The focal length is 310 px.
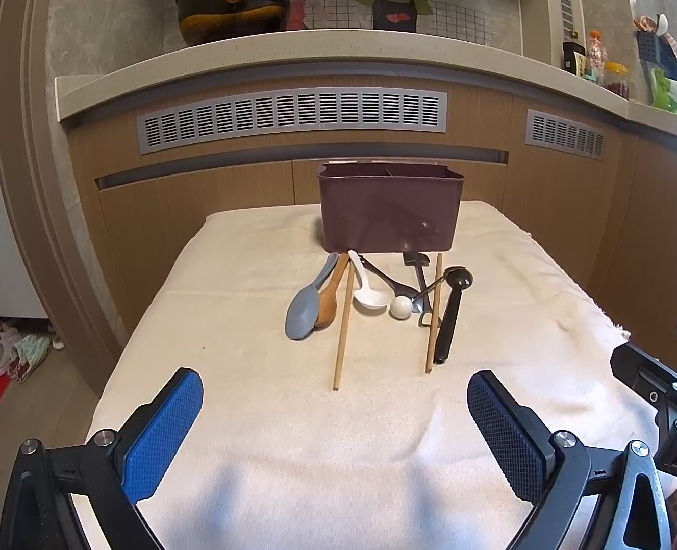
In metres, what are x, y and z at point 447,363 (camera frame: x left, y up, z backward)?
(-0.089, -0.072, -0.239)

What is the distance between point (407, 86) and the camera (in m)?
0.469

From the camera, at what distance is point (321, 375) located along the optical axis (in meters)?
0.234

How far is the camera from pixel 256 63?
41.5 cm

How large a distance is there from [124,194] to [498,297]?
2.209 ft

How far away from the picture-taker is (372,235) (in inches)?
15.32

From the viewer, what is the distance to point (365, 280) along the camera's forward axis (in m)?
0.332

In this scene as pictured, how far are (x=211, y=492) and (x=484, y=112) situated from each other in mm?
665

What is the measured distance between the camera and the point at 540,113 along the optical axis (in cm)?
48.7

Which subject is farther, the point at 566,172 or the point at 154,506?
the point at 566,172

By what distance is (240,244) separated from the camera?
1.422 ft

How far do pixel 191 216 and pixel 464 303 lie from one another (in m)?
0.511

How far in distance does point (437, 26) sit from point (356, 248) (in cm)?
98.4

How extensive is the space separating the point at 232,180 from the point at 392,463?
0.521m

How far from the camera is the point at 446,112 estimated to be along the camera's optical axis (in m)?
0.494

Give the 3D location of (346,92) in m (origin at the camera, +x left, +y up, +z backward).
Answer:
(-0.014, 0.310, -0.470)

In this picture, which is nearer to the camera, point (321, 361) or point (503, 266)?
point (321, 361)

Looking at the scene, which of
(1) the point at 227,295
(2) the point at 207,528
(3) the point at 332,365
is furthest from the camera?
(1) the point at 227,295

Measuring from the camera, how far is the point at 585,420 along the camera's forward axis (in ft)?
0.548

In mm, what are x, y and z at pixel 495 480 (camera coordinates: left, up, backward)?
(-99, -128, -147)

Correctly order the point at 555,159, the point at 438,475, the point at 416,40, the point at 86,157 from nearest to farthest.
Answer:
the point at 438,475
the point at 416,40
the point at 86,157
the point at 555,159

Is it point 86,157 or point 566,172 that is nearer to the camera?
point 86,157

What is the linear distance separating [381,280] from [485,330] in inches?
5.03
